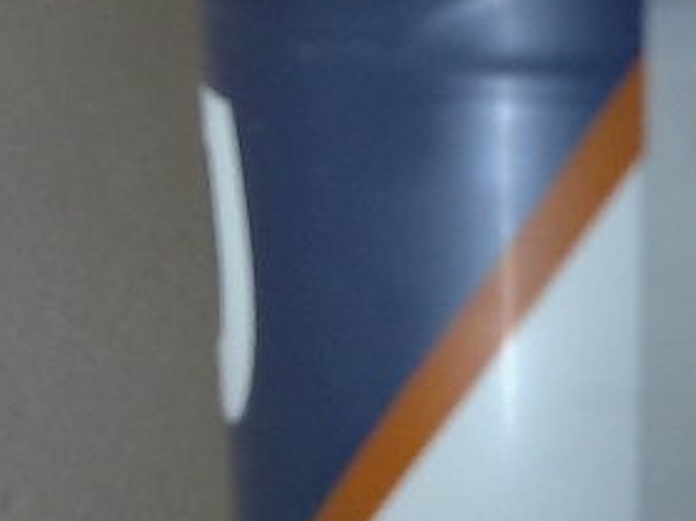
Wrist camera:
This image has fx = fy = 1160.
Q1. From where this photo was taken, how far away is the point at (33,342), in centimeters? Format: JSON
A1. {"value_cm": 15.7}

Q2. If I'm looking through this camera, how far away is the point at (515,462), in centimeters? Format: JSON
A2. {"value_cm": 8.1}

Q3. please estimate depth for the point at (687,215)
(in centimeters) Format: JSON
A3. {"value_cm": 7.4}

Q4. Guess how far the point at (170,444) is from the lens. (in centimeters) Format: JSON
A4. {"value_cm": 16.1}

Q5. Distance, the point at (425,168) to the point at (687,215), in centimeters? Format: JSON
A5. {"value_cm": 1.7}

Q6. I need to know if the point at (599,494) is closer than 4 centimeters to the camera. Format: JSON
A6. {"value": false}

